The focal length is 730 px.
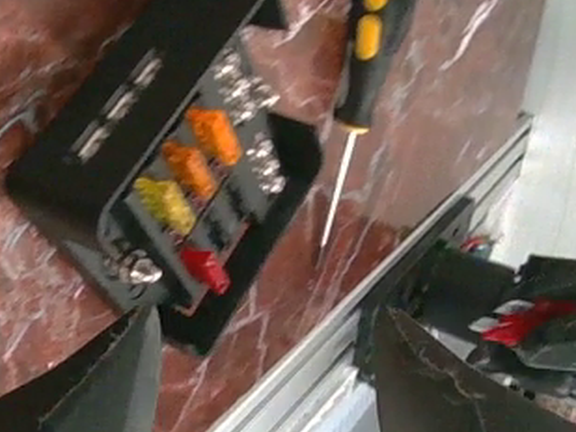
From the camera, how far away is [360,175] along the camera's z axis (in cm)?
39.2

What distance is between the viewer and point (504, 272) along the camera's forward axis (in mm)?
504

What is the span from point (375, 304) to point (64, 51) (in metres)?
0.312

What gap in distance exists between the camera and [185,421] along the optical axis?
306 millimetres

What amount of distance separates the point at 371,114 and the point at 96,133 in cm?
17.3

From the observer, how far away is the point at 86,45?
19.1 cm

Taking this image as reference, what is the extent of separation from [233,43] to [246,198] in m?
0.061

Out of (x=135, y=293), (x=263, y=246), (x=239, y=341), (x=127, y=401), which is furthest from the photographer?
(x=239, y=341)

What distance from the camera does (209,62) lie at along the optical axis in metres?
0.186

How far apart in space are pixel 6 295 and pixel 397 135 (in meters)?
0.275

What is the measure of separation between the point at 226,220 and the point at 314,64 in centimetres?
10.3

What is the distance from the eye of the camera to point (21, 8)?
0.555 ft

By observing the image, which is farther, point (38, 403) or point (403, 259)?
point (403, 259)

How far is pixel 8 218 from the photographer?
7.30 inches

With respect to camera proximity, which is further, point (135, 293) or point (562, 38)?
point (562, 38)

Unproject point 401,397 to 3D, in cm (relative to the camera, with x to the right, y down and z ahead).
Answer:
(1.7, 2.7, 11.0)

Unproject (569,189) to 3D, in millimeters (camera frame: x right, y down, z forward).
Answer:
(297, -28, 779)

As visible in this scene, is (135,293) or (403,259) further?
(403,259)

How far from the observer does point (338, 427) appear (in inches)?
19.11

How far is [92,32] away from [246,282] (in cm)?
9.6

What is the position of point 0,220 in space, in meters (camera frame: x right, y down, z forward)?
(-0.073, 0.001, 0.184)

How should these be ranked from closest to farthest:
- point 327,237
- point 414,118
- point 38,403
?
point 38,403 < point 327,237 < point 414,118

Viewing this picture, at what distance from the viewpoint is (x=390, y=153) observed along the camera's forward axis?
16.63 inches
